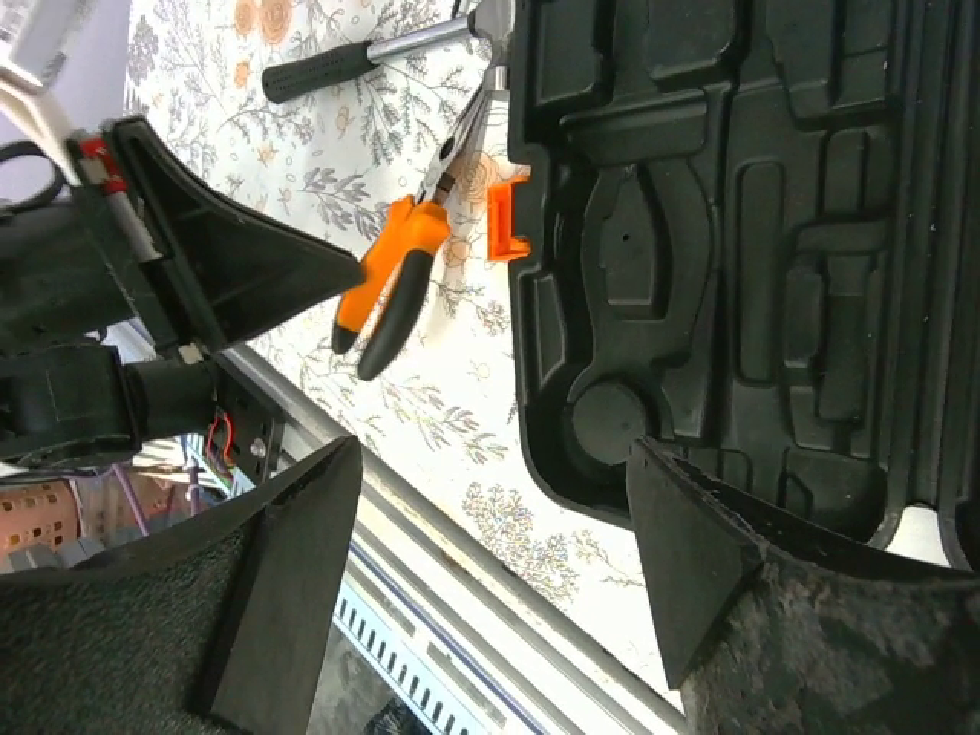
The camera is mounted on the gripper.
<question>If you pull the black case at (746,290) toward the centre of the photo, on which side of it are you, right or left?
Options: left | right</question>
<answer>left</answer>
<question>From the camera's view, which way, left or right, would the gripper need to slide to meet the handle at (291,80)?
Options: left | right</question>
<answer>left</answer>
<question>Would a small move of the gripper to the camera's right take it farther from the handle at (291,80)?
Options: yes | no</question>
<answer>yes</answer>
